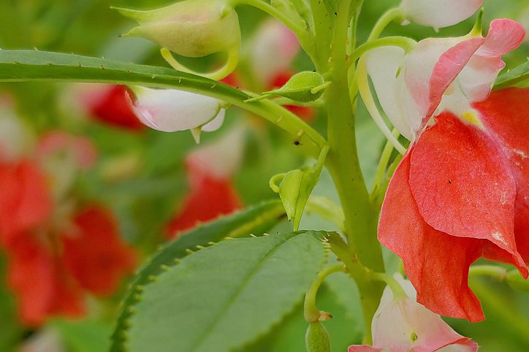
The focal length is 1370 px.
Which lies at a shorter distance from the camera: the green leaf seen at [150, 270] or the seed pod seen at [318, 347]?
the seed pod

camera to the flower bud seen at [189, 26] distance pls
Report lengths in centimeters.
about 19.4 centimeters

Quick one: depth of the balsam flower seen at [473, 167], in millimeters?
about 189 millimeters

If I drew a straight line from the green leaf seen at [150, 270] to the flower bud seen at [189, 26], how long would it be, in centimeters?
about 5.3 centimeters

